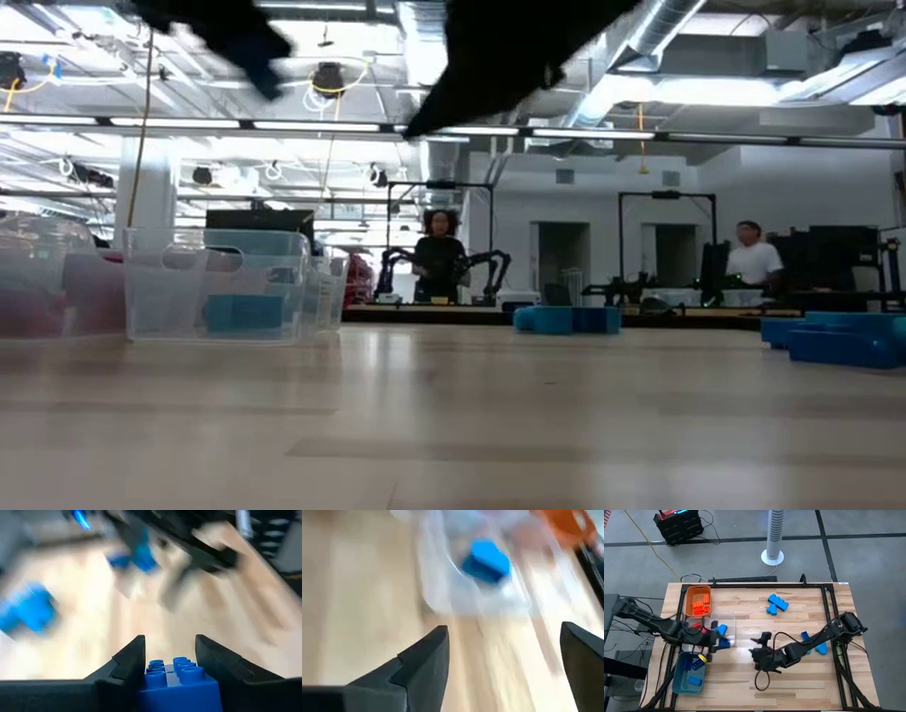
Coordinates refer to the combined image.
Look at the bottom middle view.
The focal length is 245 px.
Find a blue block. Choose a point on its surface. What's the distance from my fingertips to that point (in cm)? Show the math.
Where the fingertips would meet: at (501, 637), depth ~ 10.9 cm
Blue block: at (485, 560), depth ~ 31.6 cm
Forward = object depth - fingertip depth = 31.6 - 10.9 = 20.7 cm
Right of the fingertips ~ 0.0 cm
Down from the fingertips ~ -6.4 cm
Total distance = sqrt(forward**2 + right**2 + down**2) = sqrt(20.7**2 + 0.0**2 + (-6.4)**2) = 21.7 cm
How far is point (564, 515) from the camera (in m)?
0.56
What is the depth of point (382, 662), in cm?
21.9
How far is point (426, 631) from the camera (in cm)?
25.9
